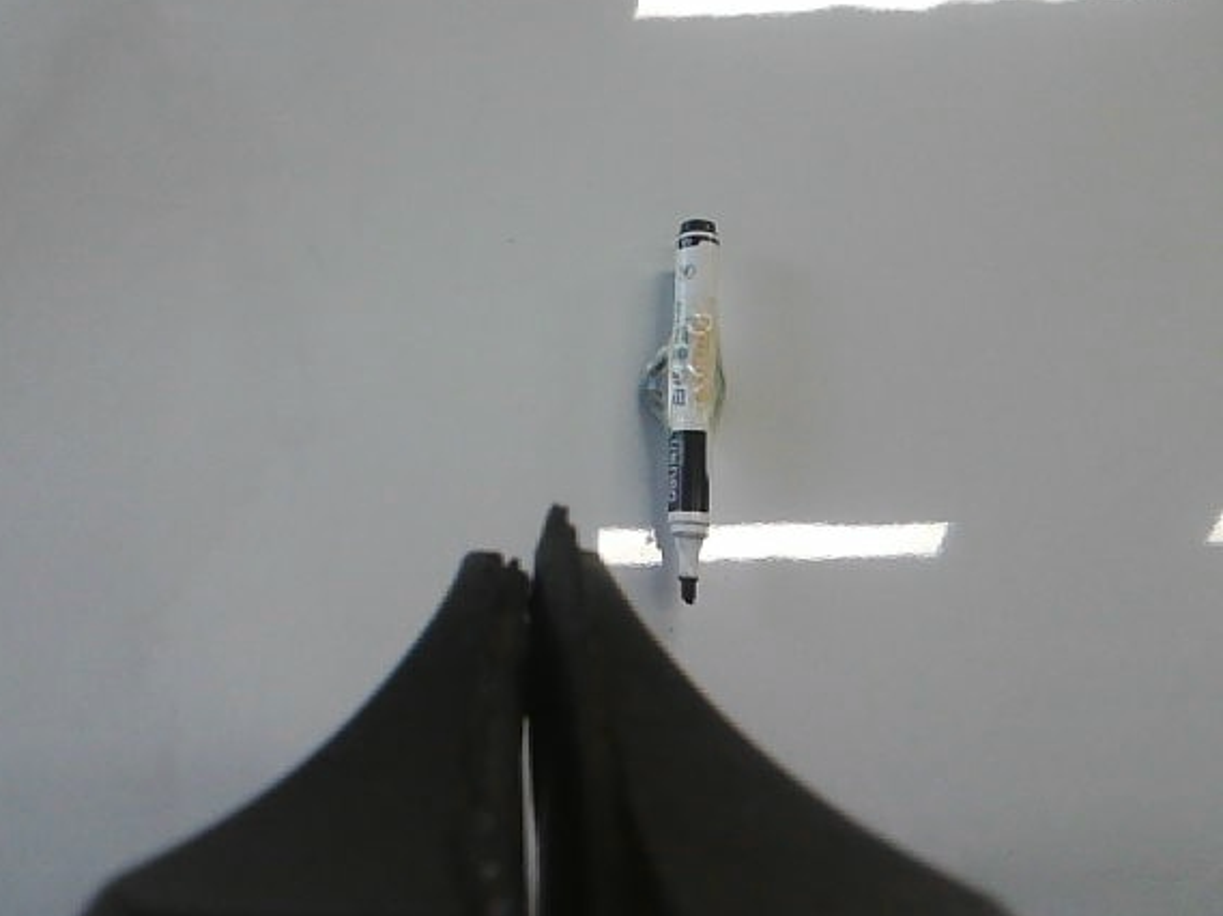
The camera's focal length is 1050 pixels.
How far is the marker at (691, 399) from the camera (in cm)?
37.6
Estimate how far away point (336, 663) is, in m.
0.371
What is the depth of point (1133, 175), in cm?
41.6
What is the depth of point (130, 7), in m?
0.436
